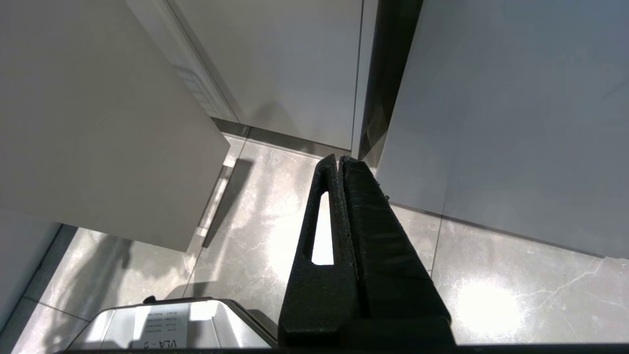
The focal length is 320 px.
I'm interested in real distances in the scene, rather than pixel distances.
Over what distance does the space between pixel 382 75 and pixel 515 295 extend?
23.91 inches

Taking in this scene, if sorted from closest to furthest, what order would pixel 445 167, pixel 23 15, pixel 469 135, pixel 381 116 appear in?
pixel 23 15 → pixel 469 135 → pixel 445 167 → pixel 381 116

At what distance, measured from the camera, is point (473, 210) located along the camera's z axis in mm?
699

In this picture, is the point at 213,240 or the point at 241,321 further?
the point at 213,240

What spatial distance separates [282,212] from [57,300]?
615mm

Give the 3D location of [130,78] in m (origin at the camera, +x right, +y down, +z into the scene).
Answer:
(-0.268, -0.138, 0.459)

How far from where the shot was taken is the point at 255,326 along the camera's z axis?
1.911 ft

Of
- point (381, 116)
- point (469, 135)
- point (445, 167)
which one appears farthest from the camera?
point (381, 116)

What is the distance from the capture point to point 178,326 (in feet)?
1.894

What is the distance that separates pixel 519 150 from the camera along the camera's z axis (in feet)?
1.410

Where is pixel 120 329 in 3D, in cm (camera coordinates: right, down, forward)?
(-36.4, 28.4, 58.7)

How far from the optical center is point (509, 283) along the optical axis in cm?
77.0

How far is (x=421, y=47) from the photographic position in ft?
1.064

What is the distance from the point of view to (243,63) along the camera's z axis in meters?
0.581

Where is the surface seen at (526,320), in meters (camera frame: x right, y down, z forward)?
(0.476, 0.333, 0.732)

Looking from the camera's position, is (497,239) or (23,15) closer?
(23,15)

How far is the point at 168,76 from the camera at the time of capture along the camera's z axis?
0.535m

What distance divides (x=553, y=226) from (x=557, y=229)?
16 mm

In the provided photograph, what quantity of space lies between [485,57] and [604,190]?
1.046ft

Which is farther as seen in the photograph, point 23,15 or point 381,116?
point 381,116

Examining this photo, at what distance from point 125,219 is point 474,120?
0.543m

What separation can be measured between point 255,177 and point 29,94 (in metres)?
0.558

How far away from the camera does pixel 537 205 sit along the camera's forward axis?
578mm
